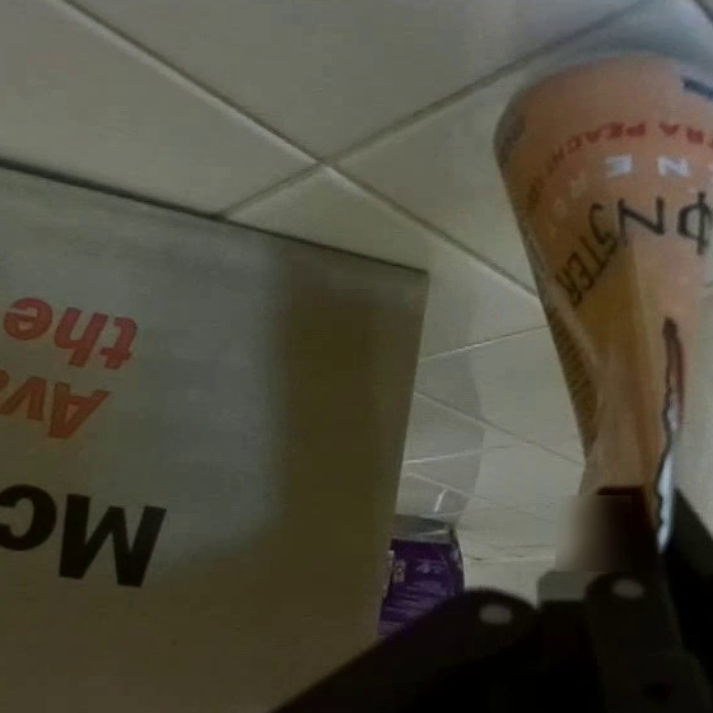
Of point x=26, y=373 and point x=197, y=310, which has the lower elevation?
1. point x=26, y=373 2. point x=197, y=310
2.
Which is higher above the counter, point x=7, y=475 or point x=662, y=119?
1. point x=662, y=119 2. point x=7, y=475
2.
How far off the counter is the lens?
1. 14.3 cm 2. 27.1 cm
1.
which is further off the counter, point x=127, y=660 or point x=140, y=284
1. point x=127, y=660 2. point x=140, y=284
1.
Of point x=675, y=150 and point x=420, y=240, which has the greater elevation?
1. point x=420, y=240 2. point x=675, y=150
2.
